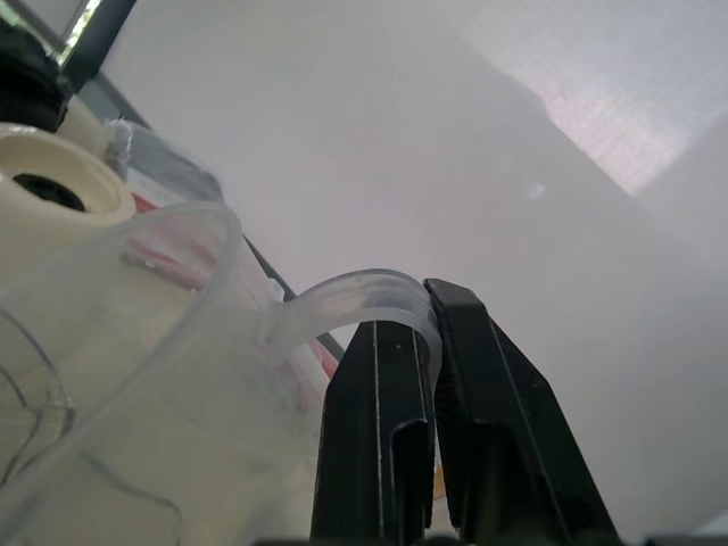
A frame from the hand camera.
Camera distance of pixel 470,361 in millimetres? 69 millimeters.
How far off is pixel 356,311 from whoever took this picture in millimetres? 80 millimeters.
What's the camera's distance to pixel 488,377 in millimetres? 67 millimeters.
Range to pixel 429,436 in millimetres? 62 millimeters.
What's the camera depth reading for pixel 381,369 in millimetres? 68 millimeters.
